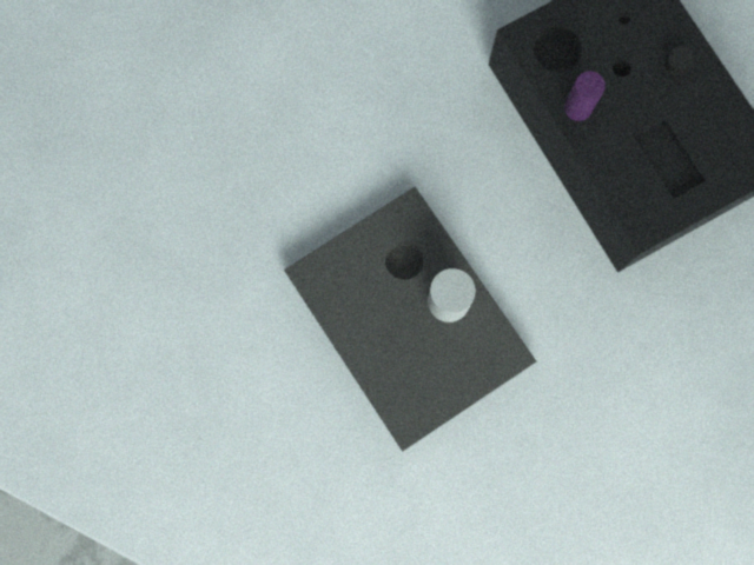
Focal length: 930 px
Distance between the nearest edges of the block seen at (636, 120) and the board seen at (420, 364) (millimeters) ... 81 mm
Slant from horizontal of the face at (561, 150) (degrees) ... 90 degrees
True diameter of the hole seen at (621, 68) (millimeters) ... 12 mm
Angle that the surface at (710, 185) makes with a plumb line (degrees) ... 89 degrees
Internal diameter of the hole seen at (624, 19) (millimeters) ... 7 mm
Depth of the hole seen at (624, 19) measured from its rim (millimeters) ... 5 mm
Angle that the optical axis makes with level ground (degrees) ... 79 degrees
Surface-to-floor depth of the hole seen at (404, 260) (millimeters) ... 11 mm
